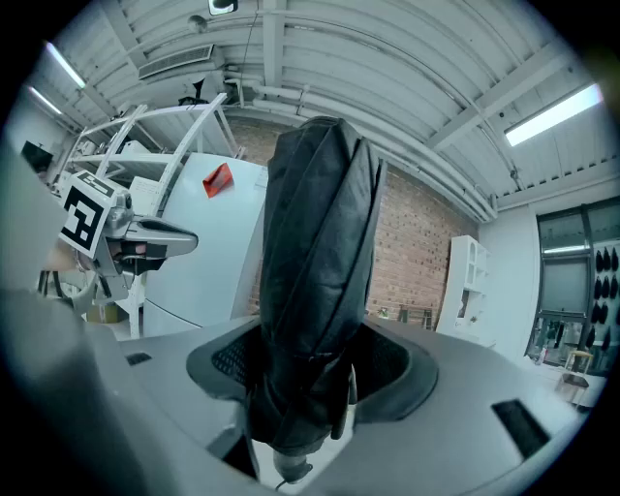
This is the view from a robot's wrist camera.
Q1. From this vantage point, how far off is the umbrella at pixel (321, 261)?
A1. 7.2 centimeters

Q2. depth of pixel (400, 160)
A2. 136.6 centimeters

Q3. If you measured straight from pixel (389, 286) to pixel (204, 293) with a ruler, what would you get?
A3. 154.9 centimeters

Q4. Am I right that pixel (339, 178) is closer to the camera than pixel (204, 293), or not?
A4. yes

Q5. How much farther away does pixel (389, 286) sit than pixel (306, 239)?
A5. 130.4 centimeters

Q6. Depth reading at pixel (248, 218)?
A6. 63.7 centimeters

